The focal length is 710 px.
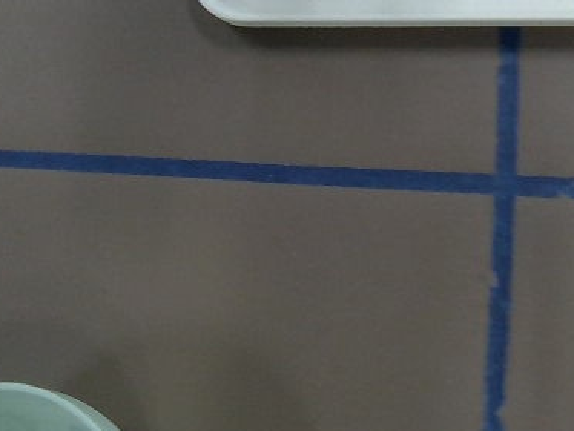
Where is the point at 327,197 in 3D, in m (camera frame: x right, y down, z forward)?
(0.020, -0.009, 0.350)

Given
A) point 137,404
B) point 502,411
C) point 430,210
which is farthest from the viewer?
point 137,404

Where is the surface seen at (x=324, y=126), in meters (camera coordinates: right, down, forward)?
(0.019, -0.045, 0.355)

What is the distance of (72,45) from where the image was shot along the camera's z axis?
1.309 feet

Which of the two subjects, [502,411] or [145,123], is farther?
[145,123]

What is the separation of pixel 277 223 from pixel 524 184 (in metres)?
0.119

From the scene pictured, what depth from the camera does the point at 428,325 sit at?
1.078 ft

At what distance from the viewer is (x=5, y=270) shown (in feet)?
1.273

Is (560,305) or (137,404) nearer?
(560,305)

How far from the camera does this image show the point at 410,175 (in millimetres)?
341

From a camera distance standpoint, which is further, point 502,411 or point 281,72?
point 281,72

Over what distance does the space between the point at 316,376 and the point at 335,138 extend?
0.382 ft

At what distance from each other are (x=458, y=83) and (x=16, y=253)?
24.9cm

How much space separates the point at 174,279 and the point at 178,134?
0.077 metres

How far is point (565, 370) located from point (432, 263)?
7.5 cm

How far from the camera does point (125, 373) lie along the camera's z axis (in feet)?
1.187

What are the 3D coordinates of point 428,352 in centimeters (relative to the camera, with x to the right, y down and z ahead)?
(6.6, 6.3, 32.7)

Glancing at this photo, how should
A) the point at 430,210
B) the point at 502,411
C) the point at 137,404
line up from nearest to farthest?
the point at 502,411, the point at 430,210, the point at 137,404

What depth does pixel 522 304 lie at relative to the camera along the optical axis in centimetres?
32.0

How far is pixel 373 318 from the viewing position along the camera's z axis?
335 mm

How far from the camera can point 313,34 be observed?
14.34 inches

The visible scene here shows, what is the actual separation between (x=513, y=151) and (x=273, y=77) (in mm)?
125

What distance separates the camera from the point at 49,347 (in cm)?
37.4
